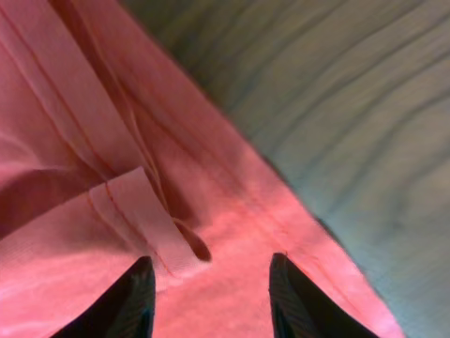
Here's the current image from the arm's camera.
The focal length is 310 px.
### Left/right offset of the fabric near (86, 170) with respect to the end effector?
1.8 inches to the left

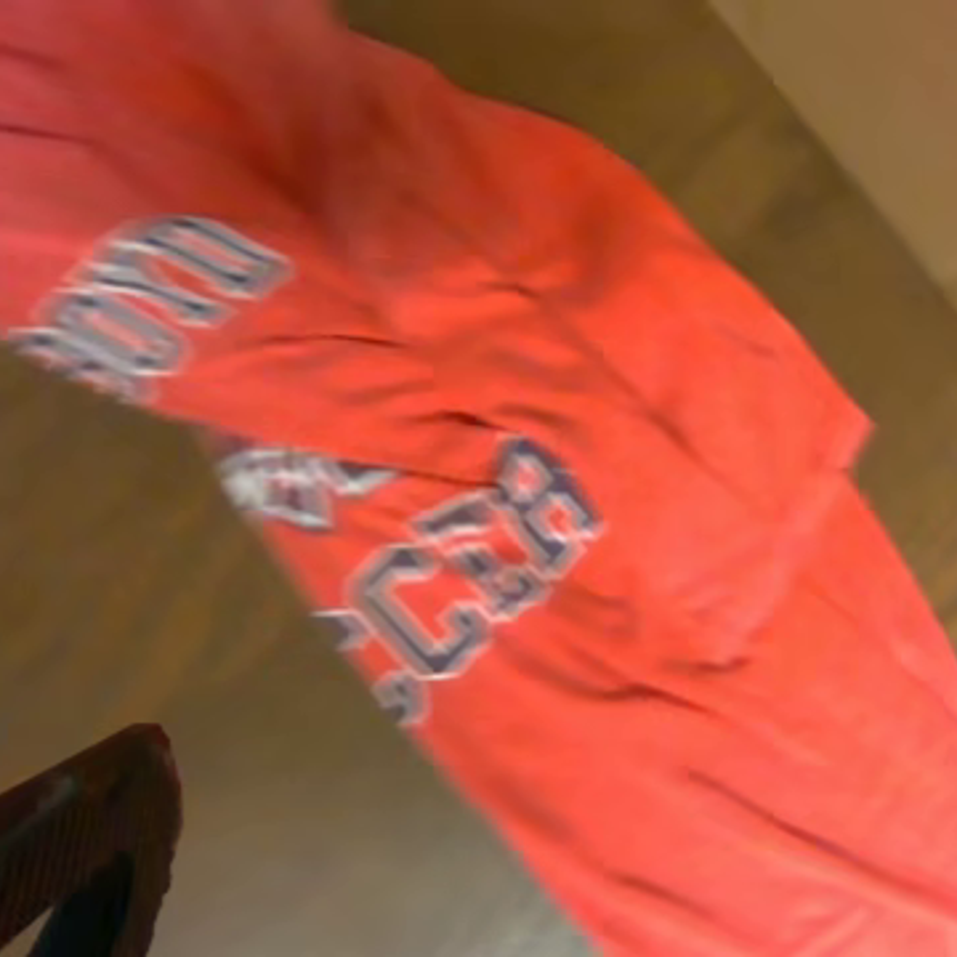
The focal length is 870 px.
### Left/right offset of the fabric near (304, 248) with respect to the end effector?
4.4 inches to the left

